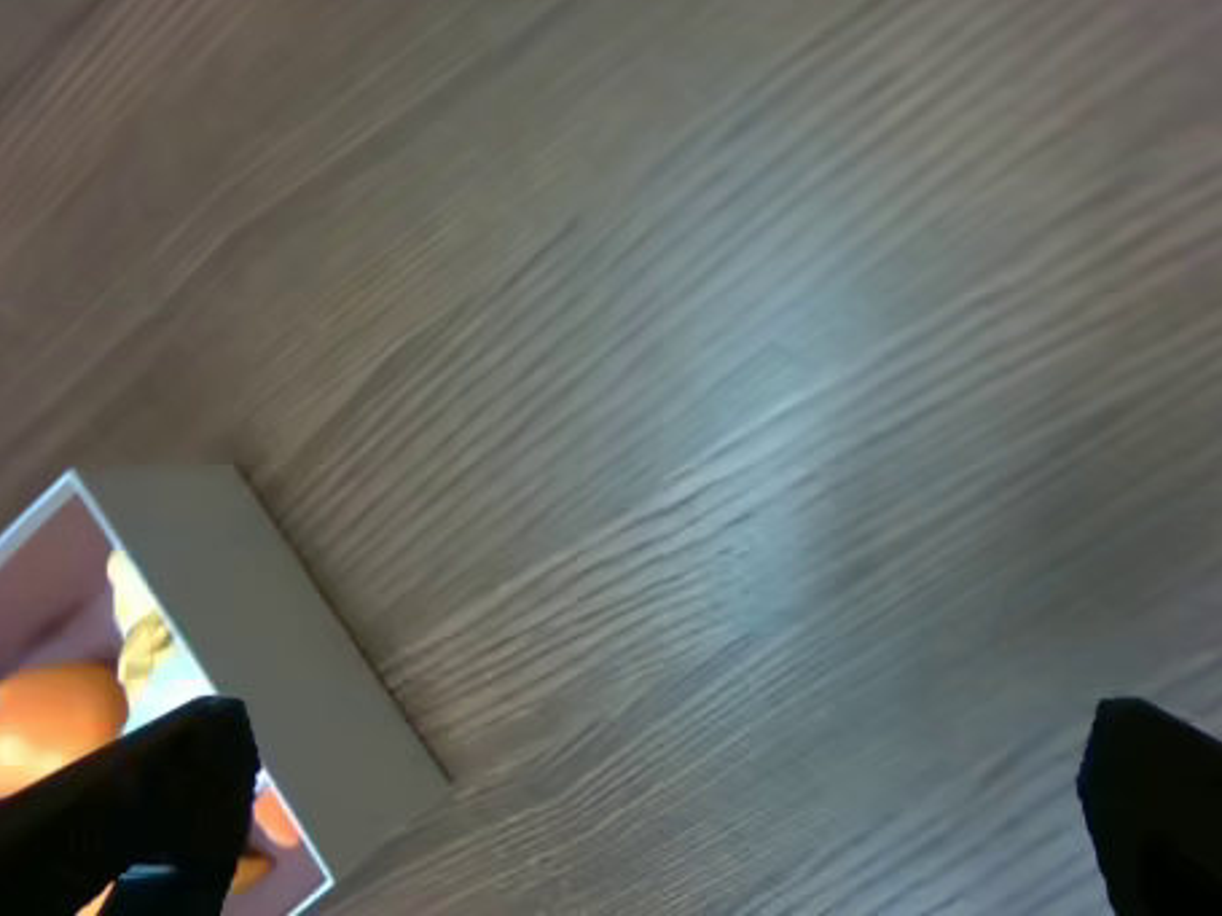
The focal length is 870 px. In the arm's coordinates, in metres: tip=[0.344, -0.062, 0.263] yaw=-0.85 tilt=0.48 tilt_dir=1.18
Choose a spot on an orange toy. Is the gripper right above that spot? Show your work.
Orange toy: pixel (52, 713)
Going straight down, the gripper lands at: (808, 516)
Error right in the picture ≈ -0.334 m
Error up in the picture ≈ -0.094 m
Picture right, in the arm's axes = (cos(yaw), sin(yaw)) = (cos(-0.85), sin(-0.85)) = (0.660, -0.751)
Picture up, in the arm's axes = (-sin(yaw), cos(yaw)) = (0.751, 0.660)
Move = error right · picture right + error up · picture up = -0.334 · (0.660, -0.751) + (-0.094) · (0.751, 0.660) = (-0.291, 0.189) m
Goal = tip + move = (0.344, -0.062) + (-0.291, 0.189) = (0.053, 0.127) m
Length of the move = √((-0.291)² + 0.189²) = 0.347 m
Lined up (within 0.02 m)? 0.347 ≥ 0.02, so no
